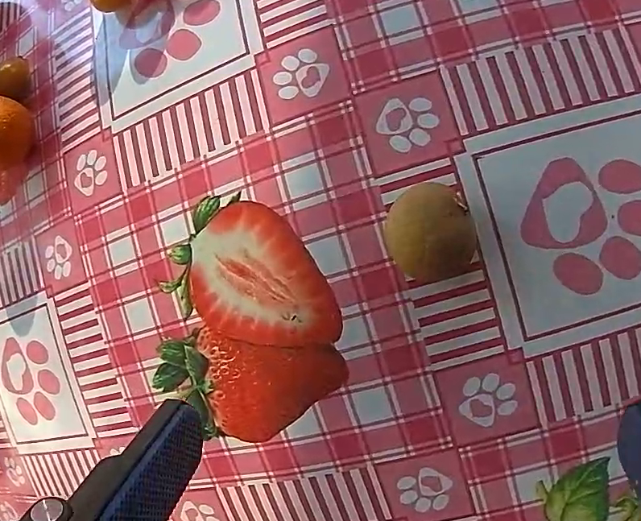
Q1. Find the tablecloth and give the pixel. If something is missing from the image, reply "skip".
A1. (581, 51)

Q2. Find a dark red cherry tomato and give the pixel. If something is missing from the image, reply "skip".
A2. skip

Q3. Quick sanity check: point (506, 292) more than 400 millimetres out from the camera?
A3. no

